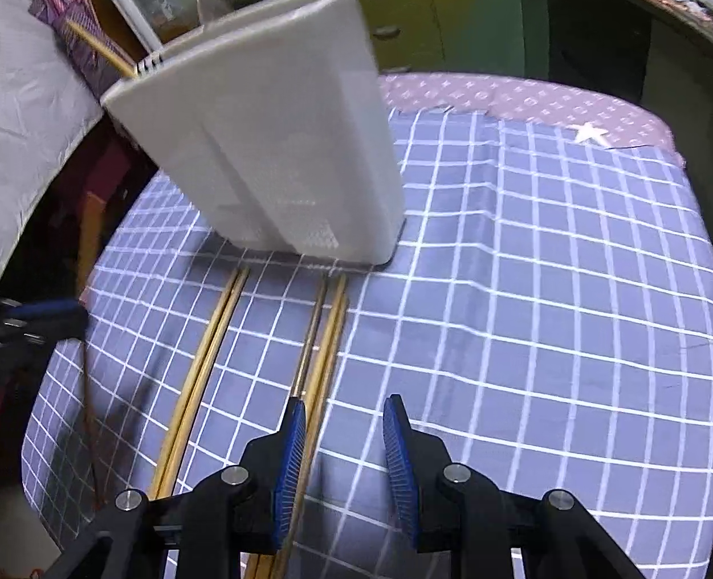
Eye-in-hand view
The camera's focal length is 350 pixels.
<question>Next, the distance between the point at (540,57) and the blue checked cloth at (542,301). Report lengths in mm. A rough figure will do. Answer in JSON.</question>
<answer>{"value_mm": 1562}</answer>
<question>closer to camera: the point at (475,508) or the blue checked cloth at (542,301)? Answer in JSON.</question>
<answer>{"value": "point at (475,508)"}</answer>
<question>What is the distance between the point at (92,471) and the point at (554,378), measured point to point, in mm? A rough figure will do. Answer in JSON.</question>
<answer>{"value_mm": 339}</answer>
